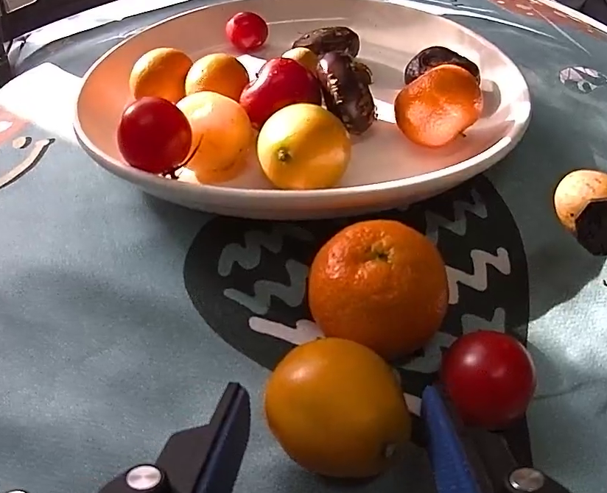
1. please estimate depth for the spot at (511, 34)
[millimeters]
336 millimeters
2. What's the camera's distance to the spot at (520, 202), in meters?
0.203 meters
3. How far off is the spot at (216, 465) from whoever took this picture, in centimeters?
8.4 centimeters
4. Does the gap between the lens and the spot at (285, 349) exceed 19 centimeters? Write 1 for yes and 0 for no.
0
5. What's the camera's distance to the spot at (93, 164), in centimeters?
23.4 centimeters
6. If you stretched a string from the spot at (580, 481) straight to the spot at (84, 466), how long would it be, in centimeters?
16.1 centimeters
